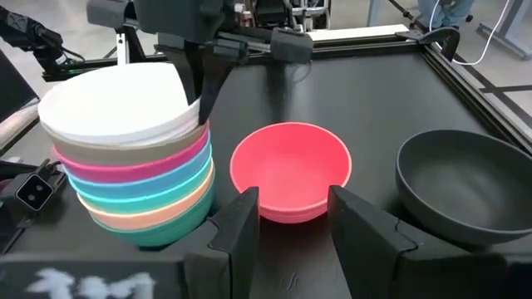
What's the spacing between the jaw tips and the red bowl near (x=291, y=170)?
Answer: roughly 28.1 centimeters
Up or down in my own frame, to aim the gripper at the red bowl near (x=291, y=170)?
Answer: down
